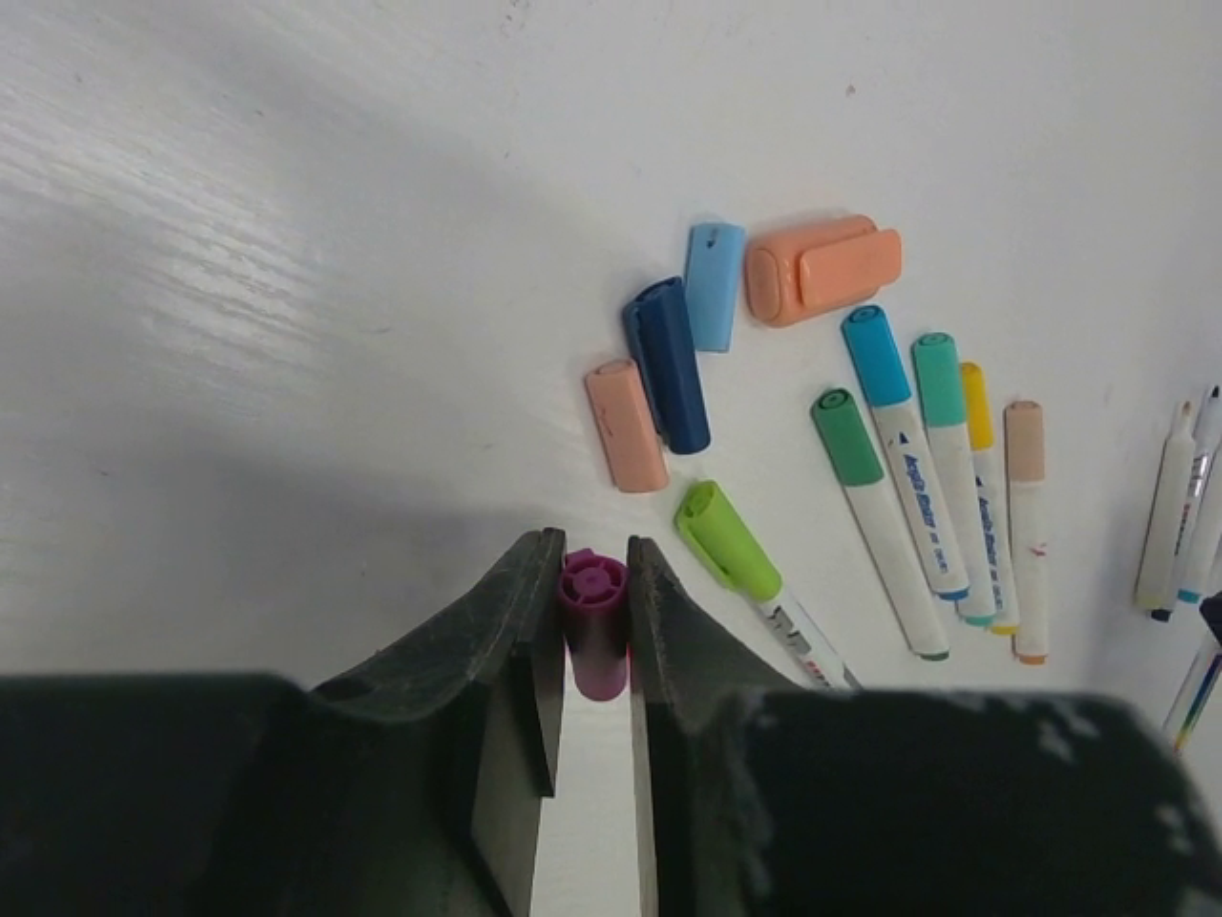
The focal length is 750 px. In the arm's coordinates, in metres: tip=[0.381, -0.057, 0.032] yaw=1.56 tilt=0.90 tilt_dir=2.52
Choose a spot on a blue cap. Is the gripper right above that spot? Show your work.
Blue cap: at (718, 243)
Where the gripper would land: (534, 519)
Offset right in the picture: about 0.045 m
Offset up in the picture: about 0.062 m
Picture right, in the arm's axes = (cos(yaw), sin(yaw)) = (cos(1.56), sin(1.56)) = (0.011, 1.000)
Picture up, in the arm's axes = (-sin(yaw), cos(yaw)) = (-1.000, 0.011)
Move = offset right * picture right + offset up * picture up = 0.045 * (0.011, 1.000) + 0.062 * (-1.000, 0.011) = (-0.062, 0.046) m
Target = tip + move = (0.381, -0.057) + (-0.062, 0.046) = (0.319, -0.011) m
Distance to move = sqrt((-0.062)^2 + 0.046^2) = 0.077 m
Lined up (within 0.02 m)? 0.077 >= 0.02, so no
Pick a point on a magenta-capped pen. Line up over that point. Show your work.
Magenta-capped pen: at (592, 581)
Where the gripper would land: (534, 519)
Offset right in the picture: about -0.013 m, ignoring height (the point only appears right of the landing spot because of the viewpoint)
Offset up in the picture: about 0.001 m
Picture right, in the arm's axes = (cos(yaw), sin(yaw)) = (cos(1.56), sin(1.56)) = (0.011, 1.000)
Picture up, in the arm's axes = (-sin(yaw), cos(yaw)) = (-1.000, 0.011)
Move = offset right * picture right + offset up * picture up = -0.013 * (0.011, 1.000) + 0.001 * (-1.000, 0.011) = (-0.001, -0.013) m
Target = tip + move = (0.381, -0.057) + (-0.001, -0.013) = (0.380, -0.070) m
Distance to move = sqrt((-0.001)^2 + (-0.013)^2) = 0.013 m
Lined up already (within 0.02 m)? 0.013 < 0.02, so yes
